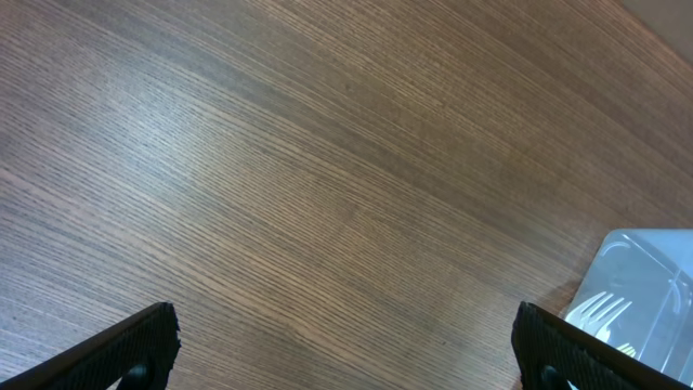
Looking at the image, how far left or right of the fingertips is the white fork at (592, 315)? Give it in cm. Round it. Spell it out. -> twenty-one centimetres to the right
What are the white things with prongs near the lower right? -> They are forks.
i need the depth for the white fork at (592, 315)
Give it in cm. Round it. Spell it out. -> twenty-nine centimetres
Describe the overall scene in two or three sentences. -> The view looks down on a mostly empty brown surface with a wood-grain pattern and a soft patch of glare at the upper left. A pale bluish-grey container holding white cutlery is partly visible at the right edge. Two dark gripper fingers reach in from the bottom corners.
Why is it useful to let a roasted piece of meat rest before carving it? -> Resting helps the meat hold on to more of its juices when it is cut.
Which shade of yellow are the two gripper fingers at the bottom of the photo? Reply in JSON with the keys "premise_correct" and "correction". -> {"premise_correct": false, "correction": "The gripper fingers are black, not yellow."}
